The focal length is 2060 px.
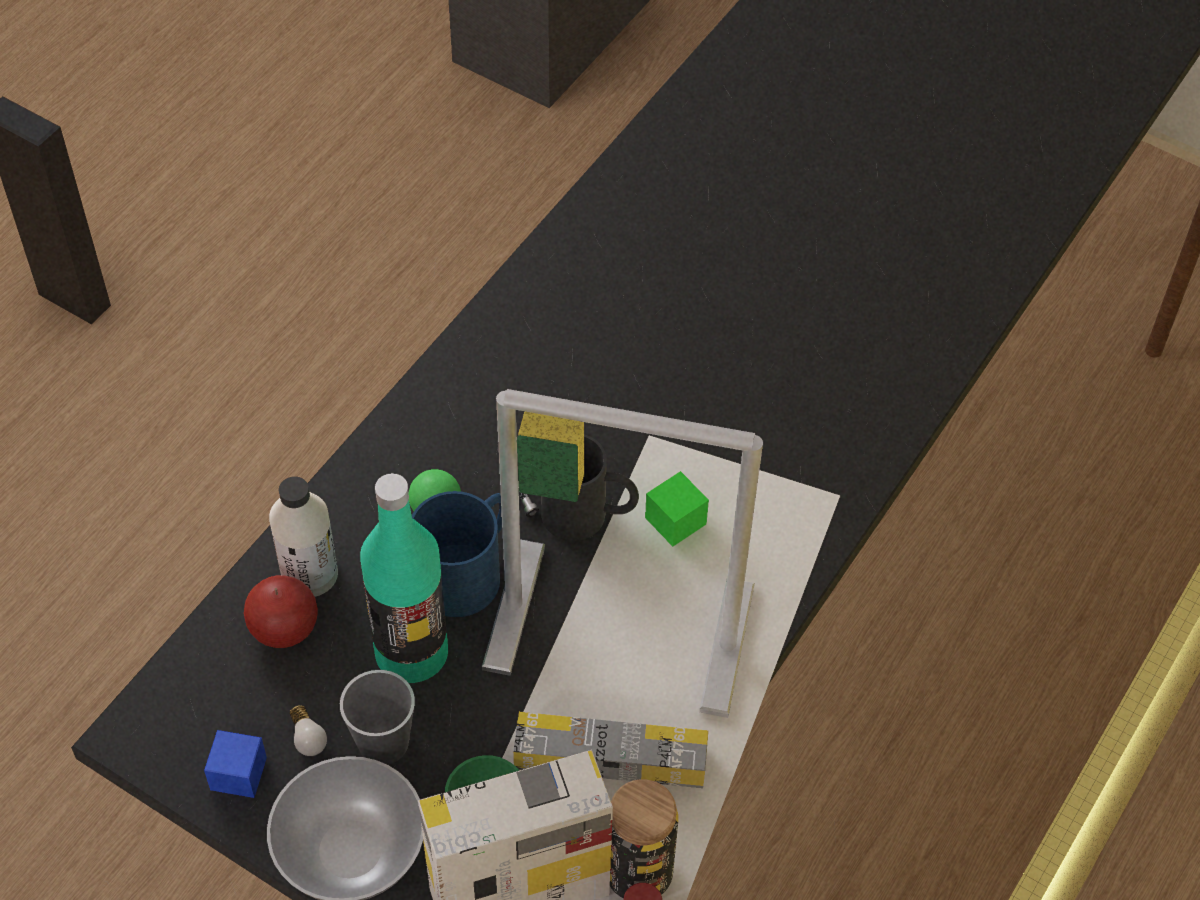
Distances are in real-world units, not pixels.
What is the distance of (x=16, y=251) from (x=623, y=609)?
171.4cm

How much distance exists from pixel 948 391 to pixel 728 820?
82.0 cm

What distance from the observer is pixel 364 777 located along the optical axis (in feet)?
6.630

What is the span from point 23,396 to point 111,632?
0.477 meters

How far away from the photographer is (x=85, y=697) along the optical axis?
9.771ft

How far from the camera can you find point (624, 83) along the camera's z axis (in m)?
3.716

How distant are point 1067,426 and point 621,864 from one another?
160.1cm

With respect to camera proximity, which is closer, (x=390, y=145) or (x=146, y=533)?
(x=146, y=533)

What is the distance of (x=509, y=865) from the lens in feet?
6.090

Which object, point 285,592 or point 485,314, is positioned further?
point 485,314

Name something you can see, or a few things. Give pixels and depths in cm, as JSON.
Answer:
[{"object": "bowl", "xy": [345, 829], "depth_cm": 201.9}, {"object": "bolt", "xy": [528, 505], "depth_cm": 223.0}]

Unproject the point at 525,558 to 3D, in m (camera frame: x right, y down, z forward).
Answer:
(-0.079, 0.116, 2.194)

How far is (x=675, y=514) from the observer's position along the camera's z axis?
218.7 cm

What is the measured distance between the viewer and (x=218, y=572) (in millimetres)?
3104

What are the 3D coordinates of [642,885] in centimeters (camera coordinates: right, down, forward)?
(3.9, 40.4, 191.3)

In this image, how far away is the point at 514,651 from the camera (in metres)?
2.129

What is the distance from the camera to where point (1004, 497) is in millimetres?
3202

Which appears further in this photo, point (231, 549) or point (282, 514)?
point (231, 549)
